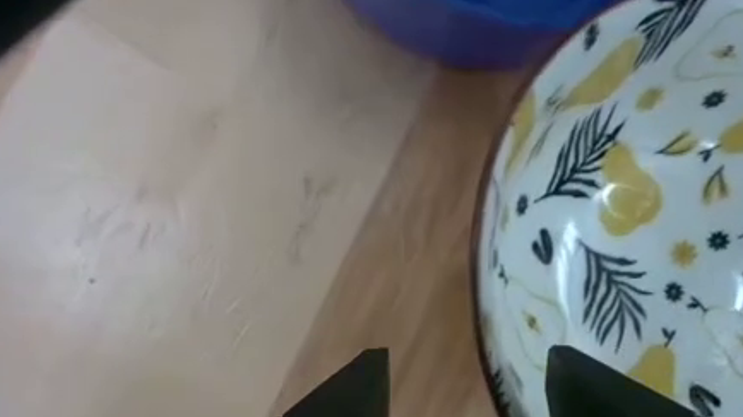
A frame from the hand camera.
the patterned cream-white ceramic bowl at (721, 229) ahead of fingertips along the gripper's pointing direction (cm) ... 5.5
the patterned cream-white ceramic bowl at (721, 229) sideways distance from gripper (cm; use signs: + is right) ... 7.4
